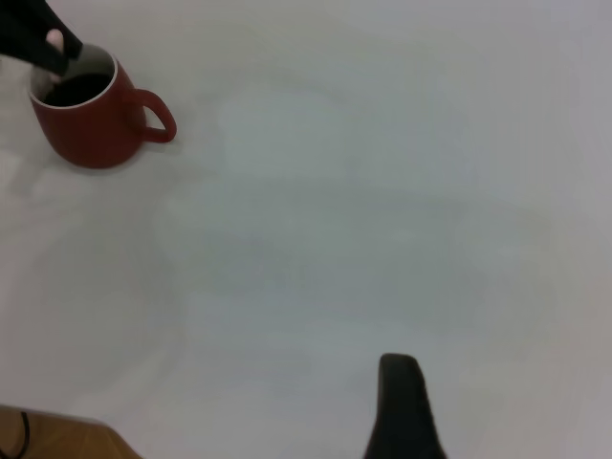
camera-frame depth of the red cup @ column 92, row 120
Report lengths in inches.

20.9 in.

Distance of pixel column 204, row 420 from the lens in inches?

18.4 in.

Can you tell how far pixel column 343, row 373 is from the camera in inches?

19.1 in.

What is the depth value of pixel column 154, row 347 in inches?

19.6 in.

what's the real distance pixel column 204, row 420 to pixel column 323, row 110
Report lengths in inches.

13.4 in.

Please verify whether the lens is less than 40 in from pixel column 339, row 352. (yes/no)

Yes.

